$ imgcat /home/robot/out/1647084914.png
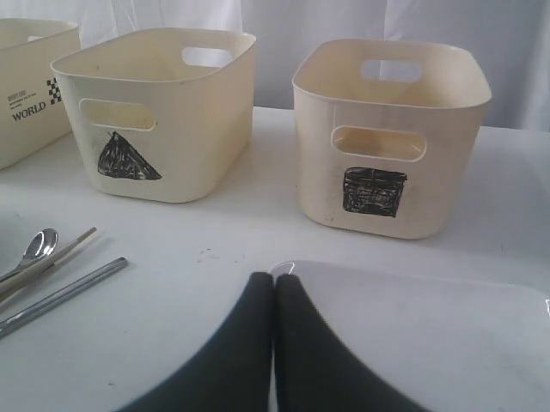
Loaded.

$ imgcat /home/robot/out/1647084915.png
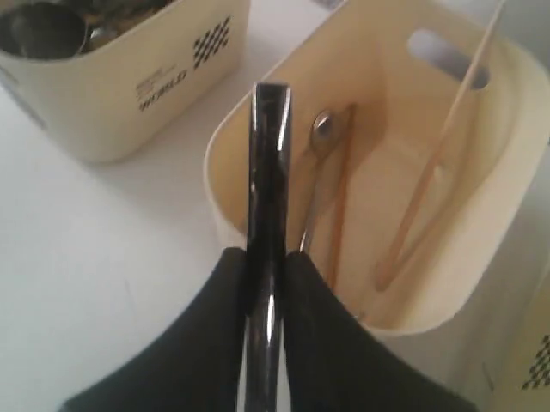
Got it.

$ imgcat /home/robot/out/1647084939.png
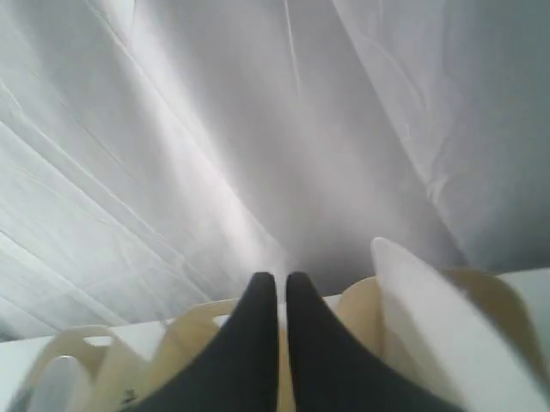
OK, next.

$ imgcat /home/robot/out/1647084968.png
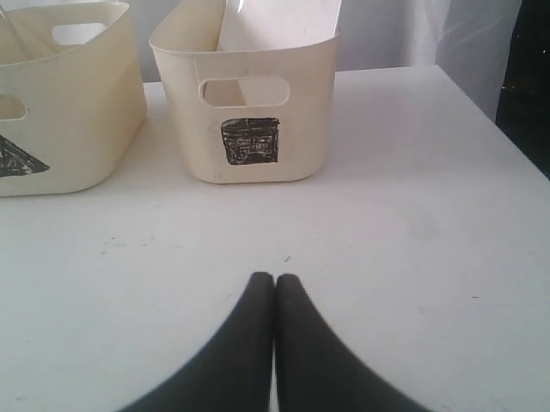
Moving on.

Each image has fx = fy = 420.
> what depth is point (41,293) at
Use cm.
Approximately 35 centimeters
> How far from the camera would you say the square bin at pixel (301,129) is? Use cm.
Approximately 40 centimeters
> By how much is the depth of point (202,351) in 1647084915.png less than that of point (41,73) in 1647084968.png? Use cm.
29 centimeters
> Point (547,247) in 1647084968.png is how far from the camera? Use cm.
Approximately 35 centimeters
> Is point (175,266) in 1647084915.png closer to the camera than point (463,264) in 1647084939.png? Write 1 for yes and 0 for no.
1
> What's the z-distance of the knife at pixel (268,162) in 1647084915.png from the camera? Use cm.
Approximately 11 centimeters
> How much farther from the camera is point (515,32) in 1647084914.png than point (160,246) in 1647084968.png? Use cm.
30 centimeters
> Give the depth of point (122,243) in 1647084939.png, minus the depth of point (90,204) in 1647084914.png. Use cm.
27 centimeters
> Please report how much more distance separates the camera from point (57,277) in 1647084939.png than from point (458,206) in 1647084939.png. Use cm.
Approximately 33 centimeters
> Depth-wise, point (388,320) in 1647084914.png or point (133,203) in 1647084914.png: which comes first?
Point (388,320) in 1647084914.png
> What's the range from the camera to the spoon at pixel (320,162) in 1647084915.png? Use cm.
Approximately 45 centimeters
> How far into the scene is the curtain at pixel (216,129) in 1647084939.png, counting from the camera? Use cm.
Approximately 56 centimeters
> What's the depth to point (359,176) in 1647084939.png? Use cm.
Approximately 57 centimeters
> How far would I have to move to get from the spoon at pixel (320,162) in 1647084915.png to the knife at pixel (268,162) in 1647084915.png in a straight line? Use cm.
Approximately 34 centimeters
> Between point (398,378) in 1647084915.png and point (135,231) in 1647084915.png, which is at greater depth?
Point (135,231) in 1647084915.png
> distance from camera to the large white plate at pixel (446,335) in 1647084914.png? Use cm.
Approximately 33 centimeters
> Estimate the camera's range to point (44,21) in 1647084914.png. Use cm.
Approximately 63 centimeters
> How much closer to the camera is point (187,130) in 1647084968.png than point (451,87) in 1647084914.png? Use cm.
11 centimeters
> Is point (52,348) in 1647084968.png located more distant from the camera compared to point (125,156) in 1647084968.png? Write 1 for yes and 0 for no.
0
